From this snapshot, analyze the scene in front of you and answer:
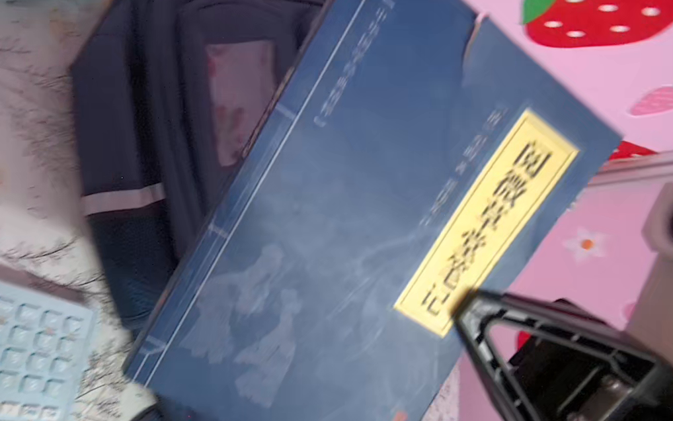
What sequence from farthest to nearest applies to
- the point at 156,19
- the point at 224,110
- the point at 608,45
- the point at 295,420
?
the point at 608,45 → the point at 224,110 → the point at 156,19 → the point at 295,420

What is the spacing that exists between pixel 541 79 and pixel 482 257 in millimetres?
72

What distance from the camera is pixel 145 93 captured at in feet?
0.800

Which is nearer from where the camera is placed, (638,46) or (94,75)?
(94,75)

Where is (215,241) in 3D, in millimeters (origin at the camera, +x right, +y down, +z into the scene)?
(-49, 12, 170)

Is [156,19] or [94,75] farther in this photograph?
[156,19]

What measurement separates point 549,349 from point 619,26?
1.870 feet

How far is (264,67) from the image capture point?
12.66 inches

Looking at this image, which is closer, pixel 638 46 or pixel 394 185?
pixel 394 185

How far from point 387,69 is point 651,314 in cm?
16.6

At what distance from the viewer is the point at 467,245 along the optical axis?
0.203m

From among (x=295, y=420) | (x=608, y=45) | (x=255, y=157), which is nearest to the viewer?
(x=255, y=157)

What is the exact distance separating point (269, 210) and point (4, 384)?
0.528 feet

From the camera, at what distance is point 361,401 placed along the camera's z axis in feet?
0.661

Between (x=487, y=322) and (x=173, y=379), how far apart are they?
0.138m

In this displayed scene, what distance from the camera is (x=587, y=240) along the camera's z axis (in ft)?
2.930

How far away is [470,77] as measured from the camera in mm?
190

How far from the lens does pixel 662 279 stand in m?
0.230

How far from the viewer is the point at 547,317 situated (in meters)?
0.202

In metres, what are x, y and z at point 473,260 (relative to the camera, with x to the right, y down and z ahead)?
(0.057, 0.021, 0.205)

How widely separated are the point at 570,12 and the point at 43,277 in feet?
2.178

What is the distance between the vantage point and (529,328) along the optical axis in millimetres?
207

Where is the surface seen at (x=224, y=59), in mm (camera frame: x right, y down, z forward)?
(-77, -93, 292)
